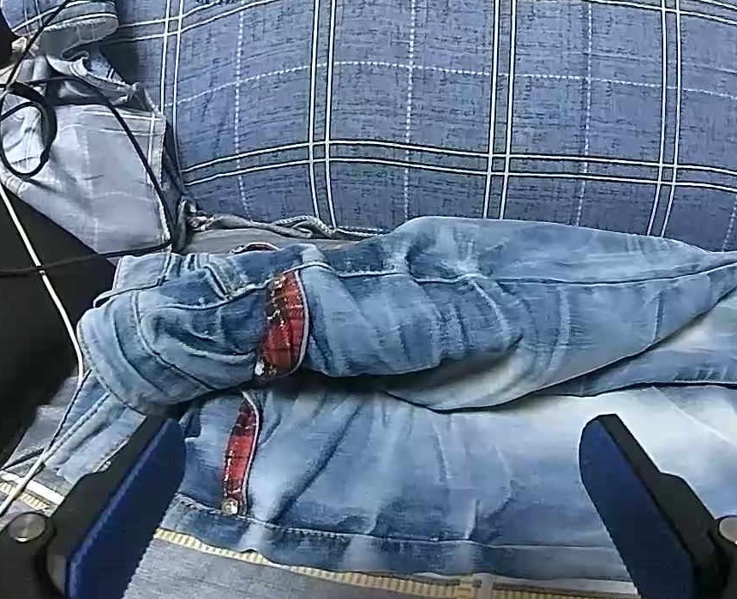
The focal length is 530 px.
How far is the surface at (492, 364) located from the surface at (469, 469)?
A) 0.058m
B) 0.110m
Answer: A) 0.058m
Please estimate how far the surface at (427, 482) lies from the surface at (127, 58).
A) 0.465m
B) 0.308m
Answer: A) 0.465m
Give the depth of the surface at (208, 435) relative to the camera.
A) 0.272m
B) 0.034m
C) 0.137m
D) 0.069m
Answer: A) 0.272m
how far away is the surface at (427, 482) from the camera in this shot
A) 0.169m
B) 0.262m
C) 0.109m
D) 0.071m
Answer: B) 0.262m
Give me the direct distance from the surface at (572, 447) to the surface at (208, 435).
A) 0.122m
B) 0.566m
C) 0.204m
D) 0.340m
Answer: C) 0.204m
